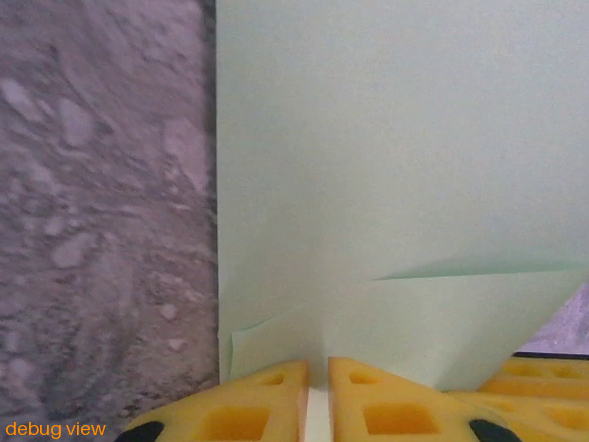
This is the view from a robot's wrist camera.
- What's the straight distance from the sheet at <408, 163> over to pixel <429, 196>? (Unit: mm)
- Around 11 millimeters
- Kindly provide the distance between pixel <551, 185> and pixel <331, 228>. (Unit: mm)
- Around 80 millimeters
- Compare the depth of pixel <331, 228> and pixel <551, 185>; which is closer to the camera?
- Pixel <331, 228>
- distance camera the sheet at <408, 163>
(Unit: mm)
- Around 85 millimeters
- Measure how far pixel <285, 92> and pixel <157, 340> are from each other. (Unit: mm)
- Around 46 millimeters
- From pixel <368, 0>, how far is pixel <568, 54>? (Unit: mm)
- Around 68 millimeters
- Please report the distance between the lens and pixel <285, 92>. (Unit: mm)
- Around 66 millimeters
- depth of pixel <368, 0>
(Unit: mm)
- Around 68 millimeters
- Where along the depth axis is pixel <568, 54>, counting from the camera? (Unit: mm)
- Around 103 millimeters
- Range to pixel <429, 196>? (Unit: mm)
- Around 92 millimeters
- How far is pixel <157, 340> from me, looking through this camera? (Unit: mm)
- Around 68 millimeters
